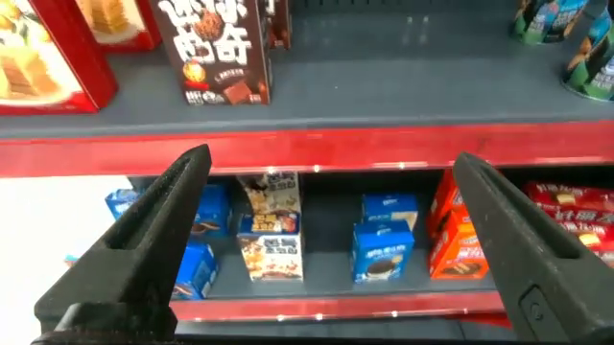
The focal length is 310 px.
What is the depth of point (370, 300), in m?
0.61
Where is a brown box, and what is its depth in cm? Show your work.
Position in the image: (214, 29)
Opposite edges: (167, 52), (268, 52)
Size in pixels = 268 - 167 = 101 px
True size: about 9.2 cm
Distance from the camera = focal length * true size / size in pixels = 310 * 9.2 / 101 = 28.2 cm
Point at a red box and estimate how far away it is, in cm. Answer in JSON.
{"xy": [56, 75], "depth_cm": 29.1}
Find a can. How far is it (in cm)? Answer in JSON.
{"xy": [547, 17], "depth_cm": 39.0}
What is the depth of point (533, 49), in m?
0.41
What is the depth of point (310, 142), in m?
0.31
